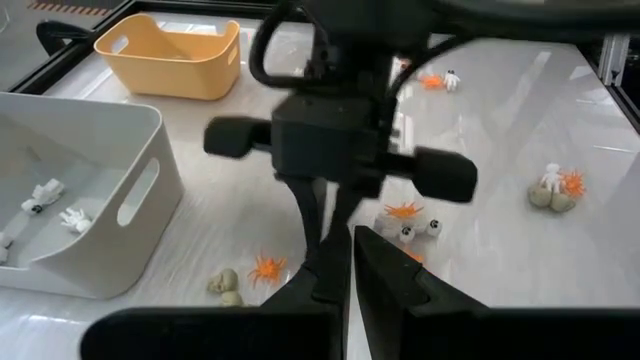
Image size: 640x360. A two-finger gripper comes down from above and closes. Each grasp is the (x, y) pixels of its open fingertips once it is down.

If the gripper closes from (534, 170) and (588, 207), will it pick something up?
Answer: Yes

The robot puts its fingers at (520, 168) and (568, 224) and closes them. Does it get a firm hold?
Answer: No

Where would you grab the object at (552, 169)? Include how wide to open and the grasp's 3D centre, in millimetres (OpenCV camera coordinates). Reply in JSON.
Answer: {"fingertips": [[528, 175], [590, 200]], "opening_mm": 55, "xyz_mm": [226, 4, 308]}

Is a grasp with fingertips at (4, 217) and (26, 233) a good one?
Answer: No

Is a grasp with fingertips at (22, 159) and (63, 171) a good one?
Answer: No

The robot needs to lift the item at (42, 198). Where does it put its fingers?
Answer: [[31, 190], [76, 206]]

